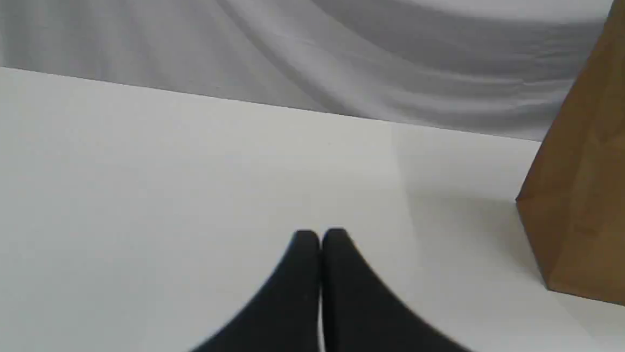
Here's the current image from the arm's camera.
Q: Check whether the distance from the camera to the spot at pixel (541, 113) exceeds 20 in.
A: Yep
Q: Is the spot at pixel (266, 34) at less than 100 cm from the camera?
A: Yep
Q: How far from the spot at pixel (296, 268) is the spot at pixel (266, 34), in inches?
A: 23.3 in
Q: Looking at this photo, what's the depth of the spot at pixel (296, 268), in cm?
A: 9.5 cm
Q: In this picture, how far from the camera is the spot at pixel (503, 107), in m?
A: 0.671 m
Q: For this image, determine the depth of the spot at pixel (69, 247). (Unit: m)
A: 0.276 m
